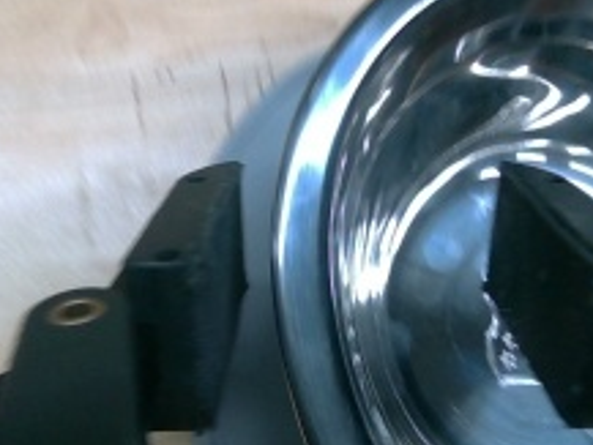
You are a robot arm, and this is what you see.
depth to pixel (80,66) (inches) ... 6
pixel (17,222)-pixel (280,288) closer to camera ... pixel (280,288)
pixel (124,200) depth (from camera) (inches) ... 5
pixel (236,397) distance from lens (inches) ... 5
point-to-point distance pixel (236,397)–pixel (80,66) (inches) ... 3
depth at pixel (39,140) (inches) ... 5
pixel (97,200) distance from lens (inches) ... 5
